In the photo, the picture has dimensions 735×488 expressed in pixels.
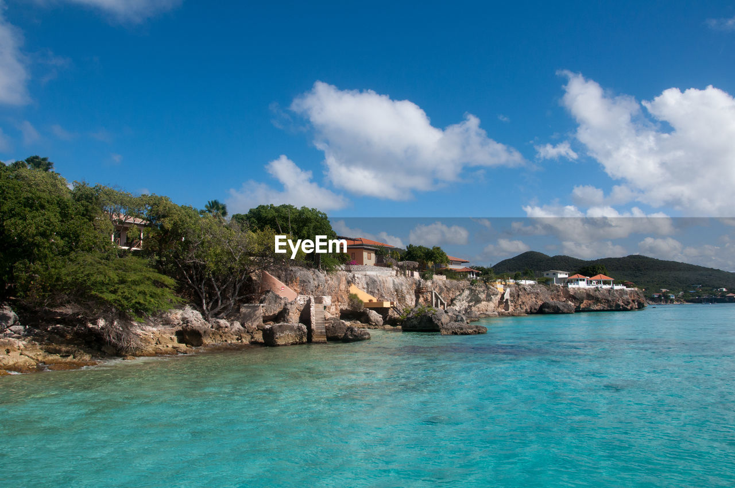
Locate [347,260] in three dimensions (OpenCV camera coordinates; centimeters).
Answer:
(-201, 161, 4428)

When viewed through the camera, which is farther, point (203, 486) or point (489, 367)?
point (489, 367)

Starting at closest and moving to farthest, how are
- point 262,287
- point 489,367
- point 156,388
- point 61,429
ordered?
point 61,429
point 156,388
point 489,367
point 262,287

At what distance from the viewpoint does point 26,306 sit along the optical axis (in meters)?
18.2

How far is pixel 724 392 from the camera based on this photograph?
39.2ft

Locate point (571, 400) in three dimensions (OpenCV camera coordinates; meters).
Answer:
(5.11, 3.92, 11.24)

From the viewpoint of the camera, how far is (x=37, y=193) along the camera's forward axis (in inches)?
692

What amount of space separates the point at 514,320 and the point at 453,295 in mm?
7750

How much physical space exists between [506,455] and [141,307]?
1516 cm

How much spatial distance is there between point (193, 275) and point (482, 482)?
75.1ft

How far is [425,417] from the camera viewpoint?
973cm

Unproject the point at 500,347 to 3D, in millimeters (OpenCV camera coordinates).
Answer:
(6577, 5128, 22219)

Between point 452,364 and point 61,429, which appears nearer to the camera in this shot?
point 61,429

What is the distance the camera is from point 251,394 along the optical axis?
11828mm

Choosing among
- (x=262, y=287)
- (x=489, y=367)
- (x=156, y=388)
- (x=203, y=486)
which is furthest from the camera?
(x=262, y=287)

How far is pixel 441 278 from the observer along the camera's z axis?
175 feet

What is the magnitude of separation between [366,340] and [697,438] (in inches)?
707

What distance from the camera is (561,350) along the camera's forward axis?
2122cm

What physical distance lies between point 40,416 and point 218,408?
3.69 m

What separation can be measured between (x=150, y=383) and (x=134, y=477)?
7.10 meters

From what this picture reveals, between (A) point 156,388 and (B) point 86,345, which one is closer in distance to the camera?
(A) point 156,388

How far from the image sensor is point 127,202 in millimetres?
25953

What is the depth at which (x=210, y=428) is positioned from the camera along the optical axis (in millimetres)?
8984
